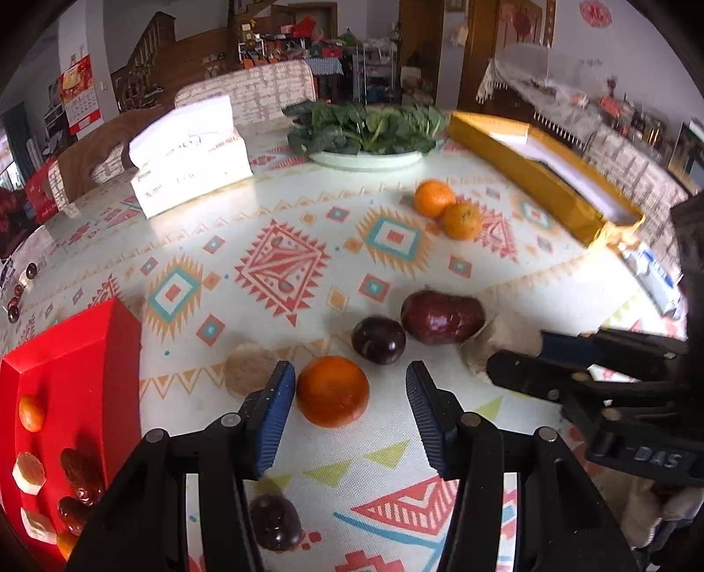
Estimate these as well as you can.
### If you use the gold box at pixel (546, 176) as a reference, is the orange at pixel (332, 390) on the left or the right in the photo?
Left

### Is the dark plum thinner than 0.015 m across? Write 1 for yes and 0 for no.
0

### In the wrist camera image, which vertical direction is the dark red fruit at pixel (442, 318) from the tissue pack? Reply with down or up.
Down

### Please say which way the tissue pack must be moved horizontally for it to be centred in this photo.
Right

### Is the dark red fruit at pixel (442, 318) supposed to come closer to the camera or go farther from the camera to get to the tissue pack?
Farther

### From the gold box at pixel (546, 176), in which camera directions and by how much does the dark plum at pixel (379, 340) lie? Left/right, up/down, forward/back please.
0.216 m to the left, 0.163 m down, 0.100 m back

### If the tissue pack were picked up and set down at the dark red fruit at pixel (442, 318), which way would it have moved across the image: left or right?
Right

